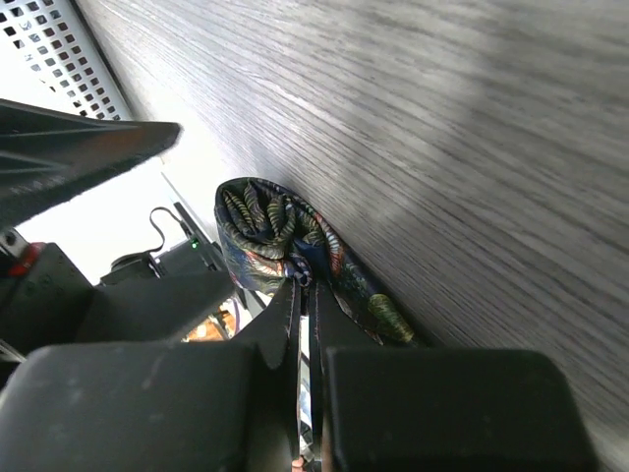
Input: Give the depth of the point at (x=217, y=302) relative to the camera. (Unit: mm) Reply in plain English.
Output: From the lens, the point at (x=217, y=302) is about 189 millimeters away.
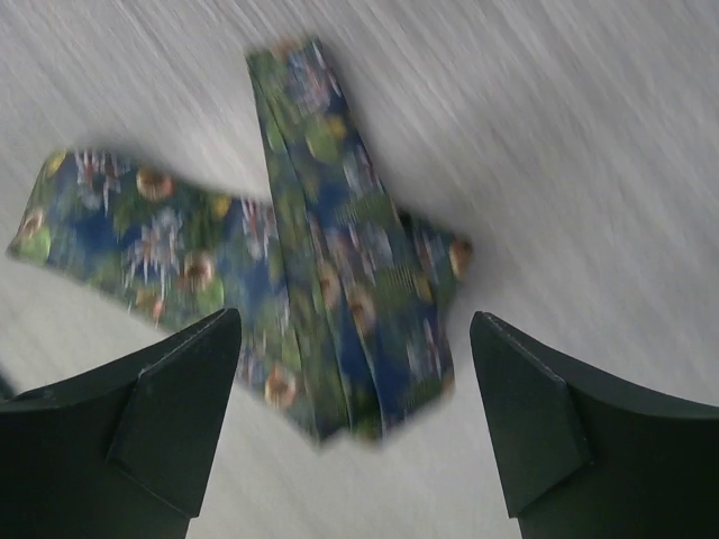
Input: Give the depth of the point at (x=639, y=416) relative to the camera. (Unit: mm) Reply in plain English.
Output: From the lens, the point at (x=639, y=416) is about 62 millimeters away.
